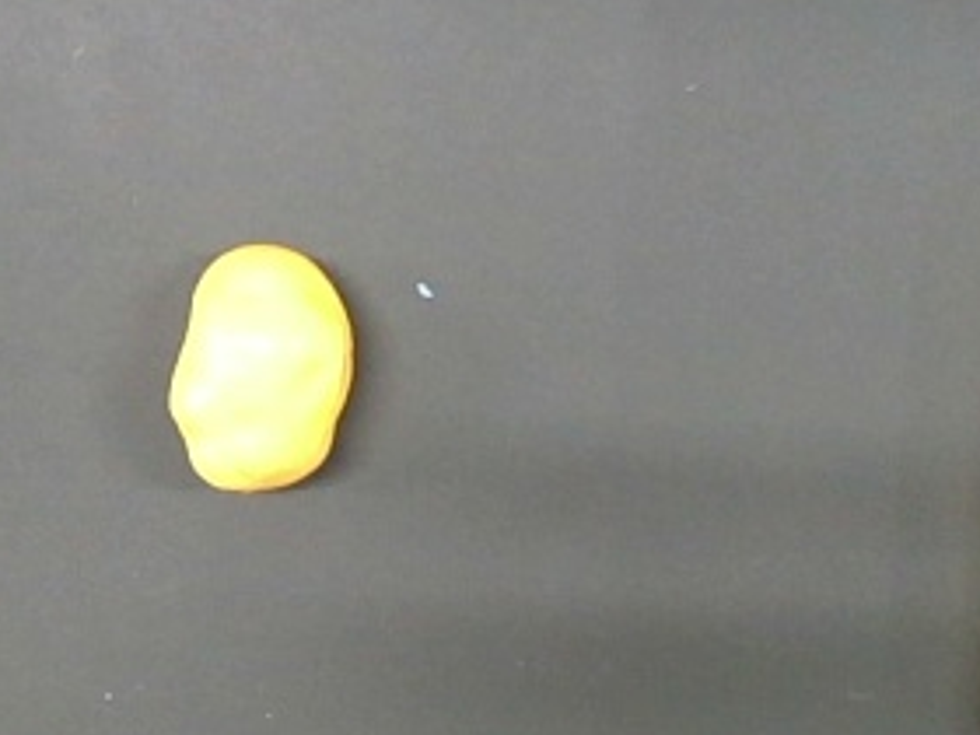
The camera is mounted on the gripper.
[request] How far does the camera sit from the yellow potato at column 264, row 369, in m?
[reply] 0.497 m.
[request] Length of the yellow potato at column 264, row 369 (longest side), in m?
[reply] 0.092 m.
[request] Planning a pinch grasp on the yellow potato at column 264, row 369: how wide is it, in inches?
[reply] 2.5 in.
